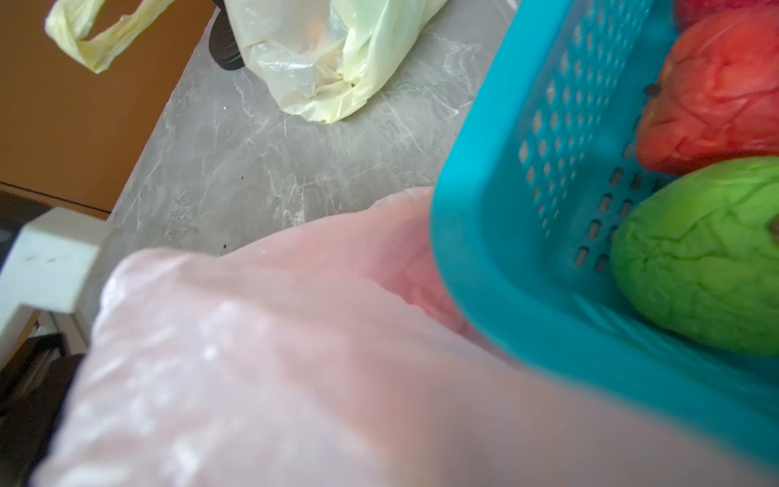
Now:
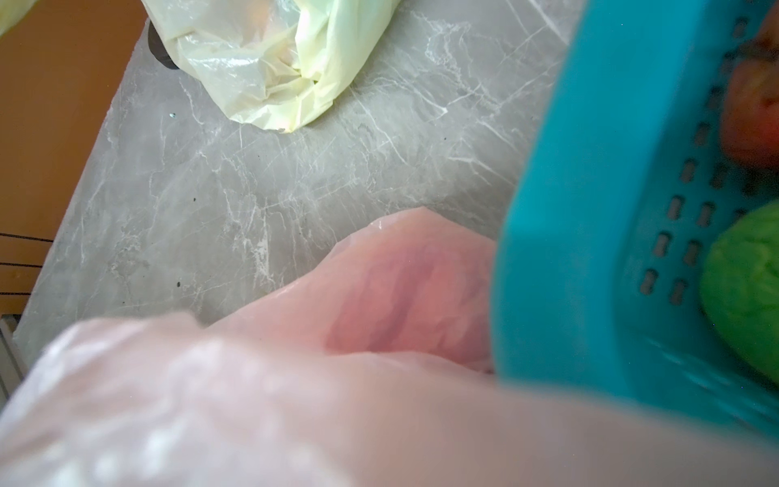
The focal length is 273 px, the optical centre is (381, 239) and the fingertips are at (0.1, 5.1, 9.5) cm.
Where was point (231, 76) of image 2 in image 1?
[290, 76]
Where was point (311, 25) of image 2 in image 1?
[356, 40]
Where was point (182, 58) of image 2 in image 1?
[253, 60]
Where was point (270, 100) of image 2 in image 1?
[316, 97]
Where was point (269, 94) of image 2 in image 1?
[316, 92]
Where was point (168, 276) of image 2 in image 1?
[216, 240]
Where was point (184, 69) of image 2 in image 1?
[252, 69]
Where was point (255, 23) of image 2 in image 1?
[311, 36]
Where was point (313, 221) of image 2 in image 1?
[344, 196]
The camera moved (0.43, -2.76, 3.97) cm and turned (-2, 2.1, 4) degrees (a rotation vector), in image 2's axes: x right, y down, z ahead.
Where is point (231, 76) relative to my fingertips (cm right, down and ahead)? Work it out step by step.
Match in image 1: (290, 76)
Lens distortion: small
With the camera's turn undone = (290, 76) rotated by (2, -2.1, -4) degrees = (265, 68)
Parallax in x = 265 - 231 = 34 px
Pixels from centre = 265 - 381 = -116 px
Depth = (focal length * move right - pixels from centre * move ahead) / parallax = (273 * 0.43 - (-116) * 3.97) / 34 = (117.39 - (-460.52)) / 34 = 577.91 / 34 = 17.0 cm
Right of the camera ~ -9.4 cm
Down from the camera ~ -9.4 cm
From the fingertips = (right, down, depth) - fingertips = (-9.4, -9.4, 17.0) - (0.1, 5.1, 9.5) = (-9.5, -14.5, 7.5) cm
Between the fingers? no
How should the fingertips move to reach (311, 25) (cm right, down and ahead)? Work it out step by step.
Match in image 1: (356, 40)
Lens distortion: small, but non-square pixels can throw off triangulation
Estimated depth ~ 14.9 cm
Right of the camera ~ -3.8 cm
Down from the camera ~ -10.9 cm
From the fingertips = (right, down, depth) - fingertips = (-3.8, -10.9, 14.9) - (0.1, 5.1, 9.5) = (-3.9, -16.0, 5.4) cm
Between the fingers? no
